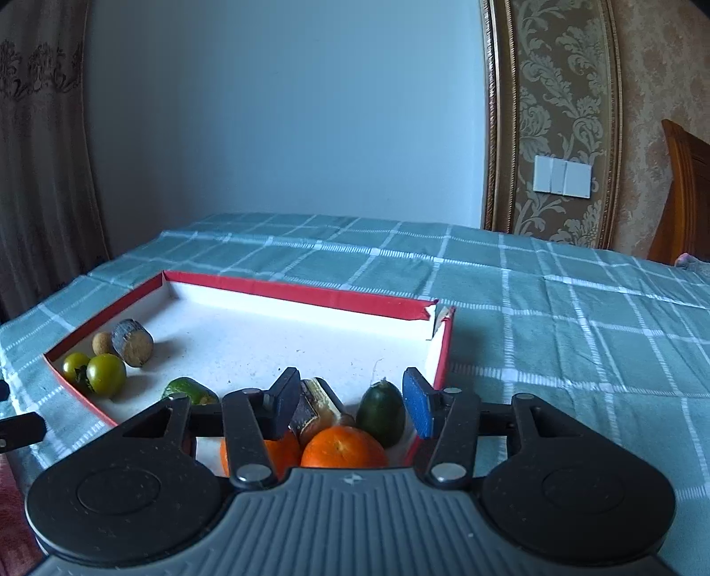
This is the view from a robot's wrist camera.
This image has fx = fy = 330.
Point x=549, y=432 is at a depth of 70 millimetres.
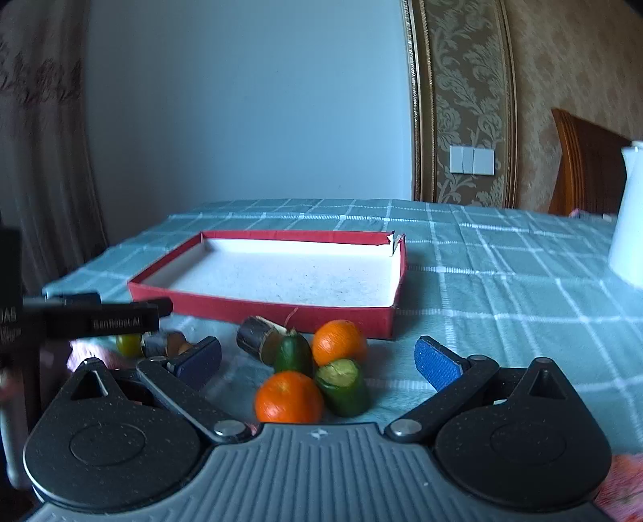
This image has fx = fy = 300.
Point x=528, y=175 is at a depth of 916 millimetres.
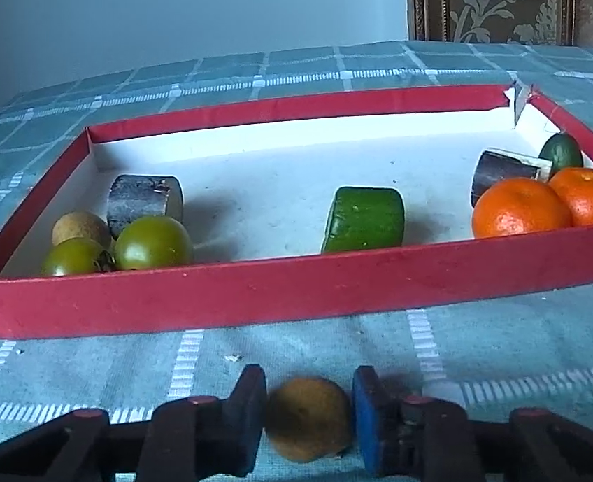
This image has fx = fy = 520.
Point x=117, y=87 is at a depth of 607 millimetres.
